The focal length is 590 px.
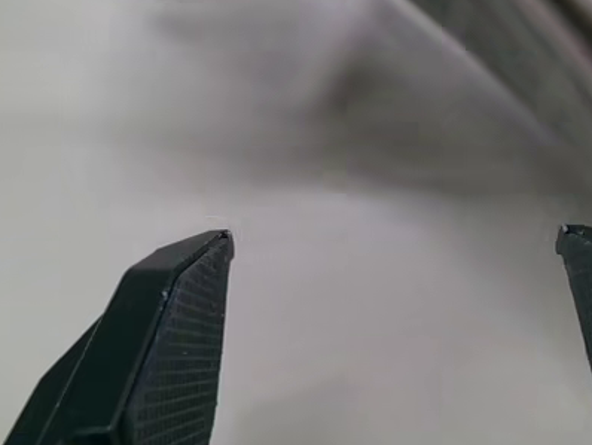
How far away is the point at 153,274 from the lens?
0.249 ft

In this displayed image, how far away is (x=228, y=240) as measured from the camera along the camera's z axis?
10.0 centimetres

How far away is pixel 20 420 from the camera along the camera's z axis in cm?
6.1

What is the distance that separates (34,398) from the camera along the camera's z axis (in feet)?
0.204

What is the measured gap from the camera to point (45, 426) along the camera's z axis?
0.059 m
